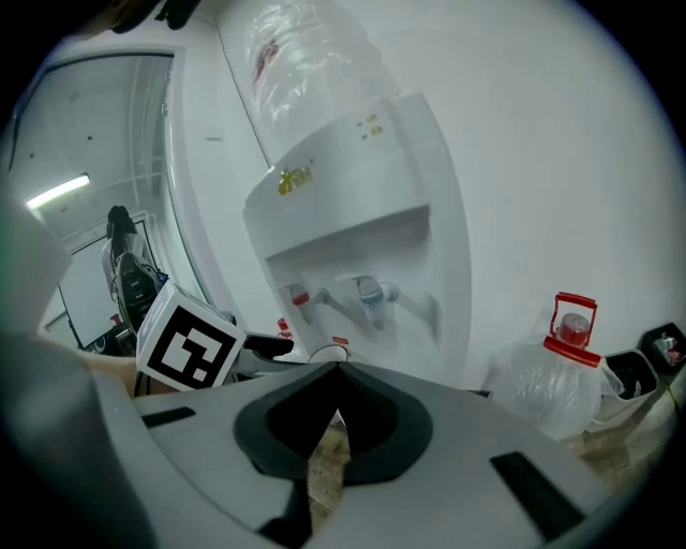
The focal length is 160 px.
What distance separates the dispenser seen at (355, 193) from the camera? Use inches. About 5.3 inches.
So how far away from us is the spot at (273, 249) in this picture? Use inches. Roughly 8.7 inches.
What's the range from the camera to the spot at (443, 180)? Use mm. Looks like 101 millimeters.
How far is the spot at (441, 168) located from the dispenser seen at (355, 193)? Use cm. About 7.3 centimeters apart.
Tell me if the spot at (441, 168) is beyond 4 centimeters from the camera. yes
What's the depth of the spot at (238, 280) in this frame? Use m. 0.595 meters, roughly.
